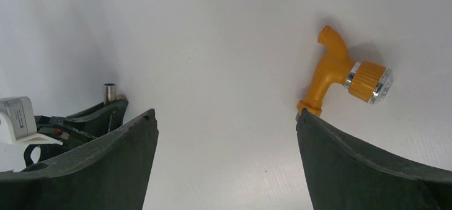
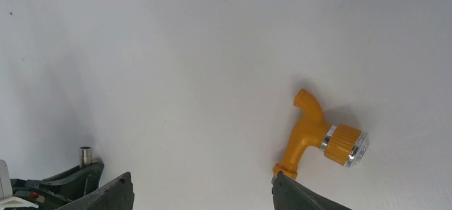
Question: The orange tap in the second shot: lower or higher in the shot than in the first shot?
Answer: lower

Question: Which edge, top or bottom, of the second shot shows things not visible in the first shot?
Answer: top

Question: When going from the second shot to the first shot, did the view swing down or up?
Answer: down

